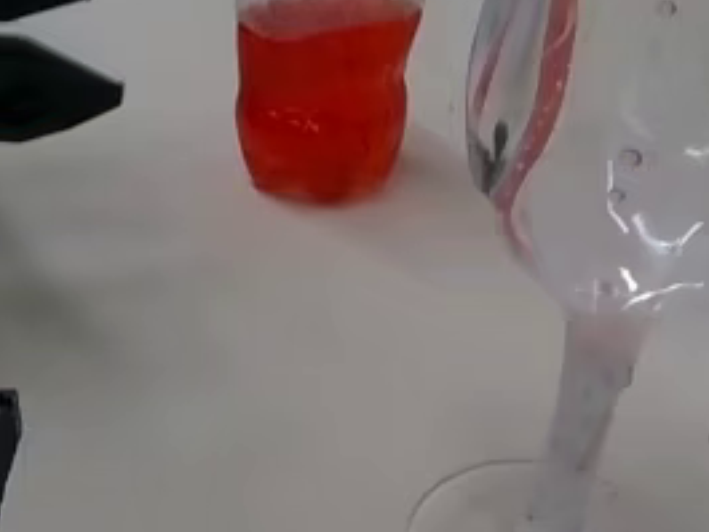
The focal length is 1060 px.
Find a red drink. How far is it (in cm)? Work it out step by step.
Position in the image: (325, 52)
Opposite edges: (239, 94), (405, 94)
Apparent size = 405 - 239 = 166 px
Actual size ≈ 6.1 cm
Distance = focal length · actual size / apparent size = 1060 · 6.1 / 166 = 39.0 cm
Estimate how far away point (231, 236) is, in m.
0.376
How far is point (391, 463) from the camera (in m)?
0.286
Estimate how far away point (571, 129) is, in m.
0.170
